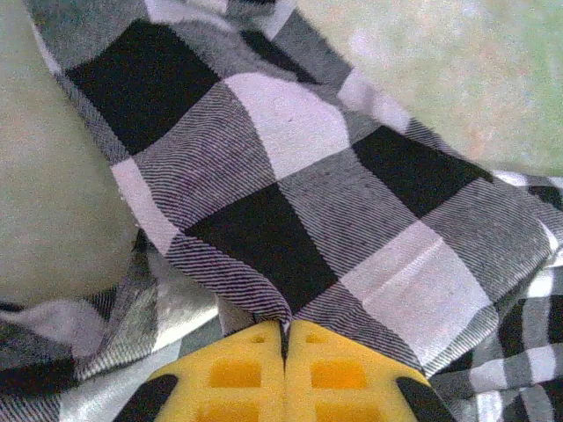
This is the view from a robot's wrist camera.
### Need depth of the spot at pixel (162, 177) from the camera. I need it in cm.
roughly 10.9 centimetres

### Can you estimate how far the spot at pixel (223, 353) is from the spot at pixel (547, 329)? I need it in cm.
roughly 31.9 centimetres

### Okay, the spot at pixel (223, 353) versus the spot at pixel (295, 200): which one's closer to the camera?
the spot at pixel (223, 353)

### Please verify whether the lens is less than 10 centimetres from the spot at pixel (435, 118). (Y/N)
N

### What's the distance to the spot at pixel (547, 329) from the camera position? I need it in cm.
roughly 28.2 centimetres

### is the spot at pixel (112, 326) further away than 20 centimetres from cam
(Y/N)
N

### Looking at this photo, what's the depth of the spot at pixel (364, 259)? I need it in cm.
roughly 11.6 centimetres

